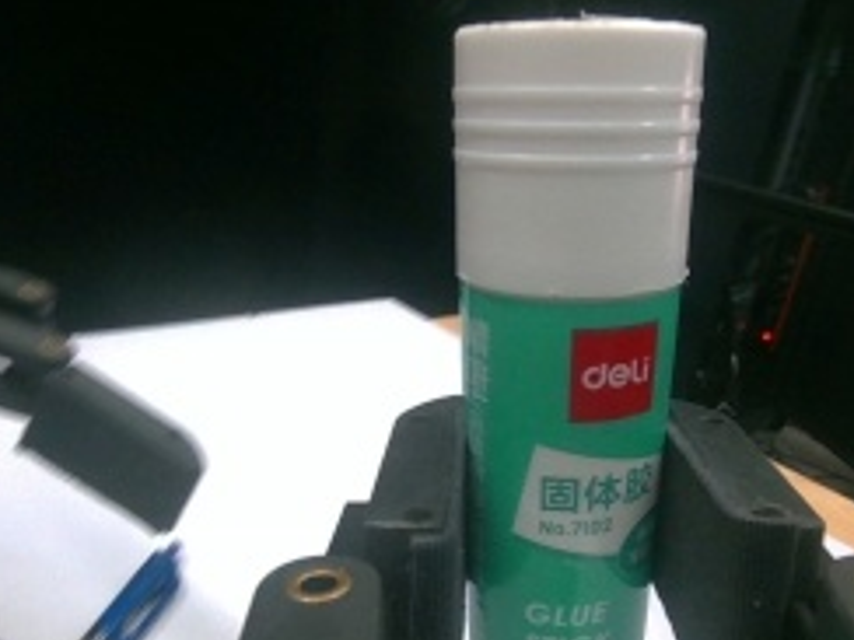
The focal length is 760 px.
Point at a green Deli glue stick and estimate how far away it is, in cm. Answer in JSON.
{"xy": [575, 89], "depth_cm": 7.1}
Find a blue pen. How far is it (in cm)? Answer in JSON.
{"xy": [120, 627], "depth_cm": 24.9}
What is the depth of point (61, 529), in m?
0.297
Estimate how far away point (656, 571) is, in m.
0.092
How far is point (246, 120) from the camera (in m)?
1.052
